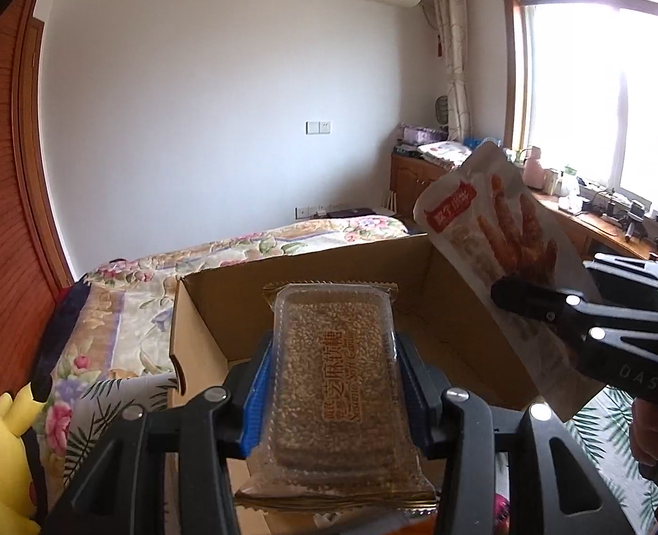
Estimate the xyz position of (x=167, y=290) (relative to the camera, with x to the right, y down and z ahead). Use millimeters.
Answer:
(-519, 74, 835)

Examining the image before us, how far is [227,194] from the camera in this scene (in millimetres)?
1707

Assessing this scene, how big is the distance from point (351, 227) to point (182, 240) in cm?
114.8

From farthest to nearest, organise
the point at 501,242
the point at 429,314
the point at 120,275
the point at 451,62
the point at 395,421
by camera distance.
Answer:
the point at 451,62 → the point at 120,275 → the point at 429,314 → the point at 501,242 → the point at 395,421

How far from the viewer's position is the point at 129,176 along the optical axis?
1380mm

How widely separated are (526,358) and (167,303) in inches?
34.47

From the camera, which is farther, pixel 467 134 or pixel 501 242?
pixel 467 134

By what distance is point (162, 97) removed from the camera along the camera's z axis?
125.0 centimetres

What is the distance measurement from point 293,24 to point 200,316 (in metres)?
1.841

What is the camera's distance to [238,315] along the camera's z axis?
29.5 centimetres

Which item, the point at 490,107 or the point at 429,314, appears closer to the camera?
the point at 429,314

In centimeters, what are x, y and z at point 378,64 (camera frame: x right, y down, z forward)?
(32.9, -137.7, 161.0)

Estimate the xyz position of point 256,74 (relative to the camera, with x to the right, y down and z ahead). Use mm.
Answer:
(-433, -1129, 1407)

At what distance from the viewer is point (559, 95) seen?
1.054 meters

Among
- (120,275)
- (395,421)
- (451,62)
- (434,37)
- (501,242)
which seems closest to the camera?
(395,421)

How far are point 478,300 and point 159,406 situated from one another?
0.366 m

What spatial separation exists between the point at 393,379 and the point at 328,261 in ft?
0.674

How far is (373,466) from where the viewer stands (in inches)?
3.14

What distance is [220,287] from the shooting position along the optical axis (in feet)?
0.896

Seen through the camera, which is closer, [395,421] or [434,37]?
[395,421]

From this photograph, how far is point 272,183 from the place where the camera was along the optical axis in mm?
1787

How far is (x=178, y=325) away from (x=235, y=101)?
166.5 cm

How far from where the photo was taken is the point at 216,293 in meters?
0.274
